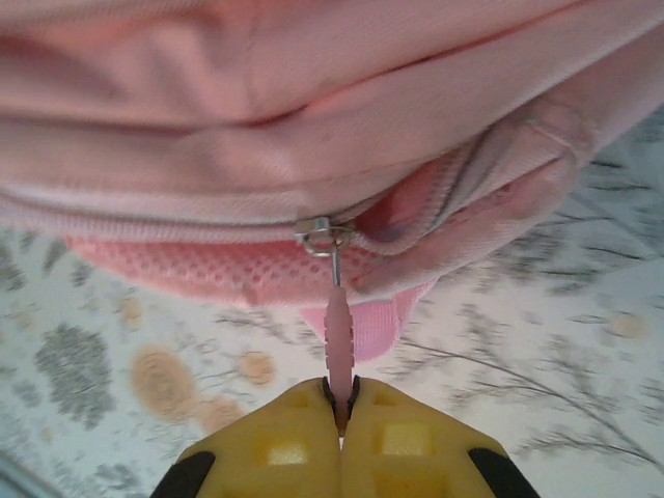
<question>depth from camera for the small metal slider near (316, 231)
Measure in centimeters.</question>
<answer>Around 9.3 centimeters.</answer>
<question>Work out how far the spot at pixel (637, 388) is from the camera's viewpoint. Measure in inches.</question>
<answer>Around 5.4 inches.</answer>
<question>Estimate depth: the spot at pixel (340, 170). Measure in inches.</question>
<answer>Around 3.5 inches.</answer>
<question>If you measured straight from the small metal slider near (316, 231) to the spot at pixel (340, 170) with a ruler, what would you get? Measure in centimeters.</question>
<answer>Around 1.5 centimeters.</answer>
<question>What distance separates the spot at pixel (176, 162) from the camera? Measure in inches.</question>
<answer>Around 3.5 inches.</answer>
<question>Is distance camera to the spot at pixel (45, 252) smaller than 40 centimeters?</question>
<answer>Yes.</answer>
